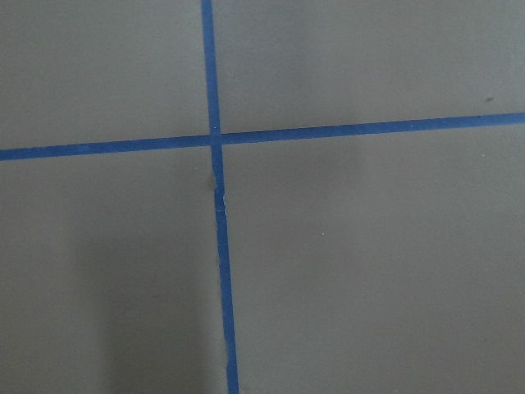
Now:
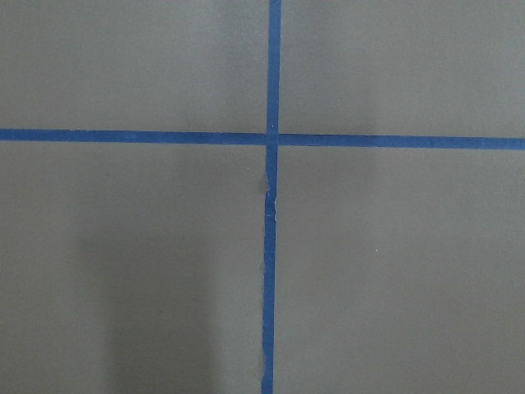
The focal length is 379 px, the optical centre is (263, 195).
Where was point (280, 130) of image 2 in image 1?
[222, 131]
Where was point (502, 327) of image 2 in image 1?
[450, 296]
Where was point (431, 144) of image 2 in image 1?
[364, 130]
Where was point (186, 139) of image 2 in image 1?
[136, 147]
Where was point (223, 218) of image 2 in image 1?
[176, 217]
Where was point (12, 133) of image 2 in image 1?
out of view
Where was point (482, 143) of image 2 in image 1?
[411, 125]
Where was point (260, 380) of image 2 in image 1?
[225, 368]
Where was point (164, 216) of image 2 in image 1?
[121, 220]
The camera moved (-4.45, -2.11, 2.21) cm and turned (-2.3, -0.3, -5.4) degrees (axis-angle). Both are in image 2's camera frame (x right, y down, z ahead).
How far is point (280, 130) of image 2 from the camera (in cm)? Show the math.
Same point in image 1: (222, 131)
Lens distortion: small
Without the rotation = (222, 131) rotated by (2.3, 0.3, 5.4) degrees = (231, 112)
Parallax in x = 231 − 280 = -49 px
Pixels from centre = 231 − 263 = -32 px
Depth = (focal length × move right − pixels from centre × move ahead) ÷ parallax = (379 × (-4.45) − (-32) × 2.21) ÷ (-49) = (-1686.55 − (-70.72)) ÷ (-49) = -1615.83 ÷ (-49) = 33.0 cm
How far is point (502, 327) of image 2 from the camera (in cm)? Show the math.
Same point in image 1: (450, 296)
Lens distortion: small
Without the rotation = (450, 296) rotated by (2.3, 0.3, 5.4) degrees = (441, 297)
Parallax in x = 441 − 502 = -61 px
Pixels from centre = 441 − 263 = 178 px
Depth = (focal length × move right − pixels from centre × move ahead) ÷ parallax = (379 × (-4.45) − 178 × 2.21) ÷ (-61) = (-1686.55 − 393.38) ÷ (-61) = -2079.93 ÷ (-61) = 34.1 cm
